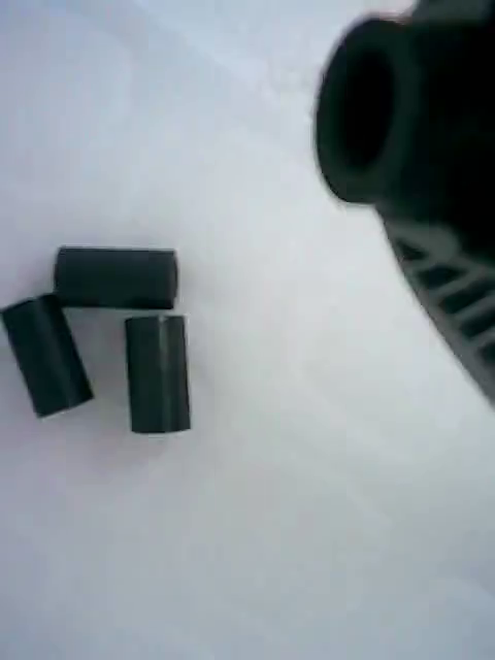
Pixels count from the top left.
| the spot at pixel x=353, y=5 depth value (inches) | 12 |
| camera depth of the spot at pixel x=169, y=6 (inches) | 11 |
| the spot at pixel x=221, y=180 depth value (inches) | 12 |
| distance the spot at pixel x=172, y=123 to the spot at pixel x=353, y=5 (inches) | 5 |
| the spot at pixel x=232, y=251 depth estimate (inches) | 12 |
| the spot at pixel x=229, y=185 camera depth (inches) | 12 |
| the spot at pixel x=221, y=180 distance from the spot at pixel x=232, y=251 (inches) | 2 |
